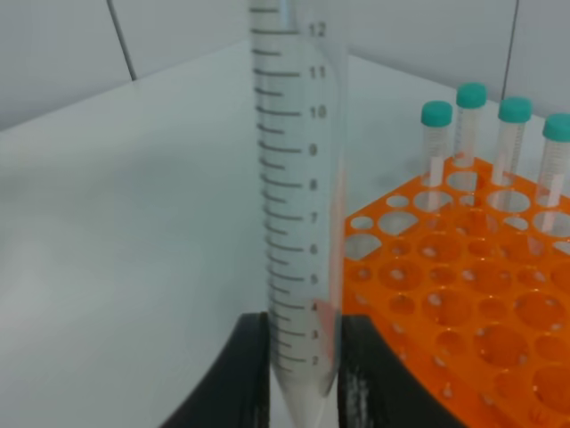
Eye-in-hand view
From the lens, the tube seen at <297, 178> is about ten centimetres away.
The camera sees point <295, 86> at a depth of nine centimetres.
The image puts point <373, 268> at a depth of thirty-four centimetres.
The distance from the tube seen at <297, 178> to point <373, 268> is twenty-six centimetres.
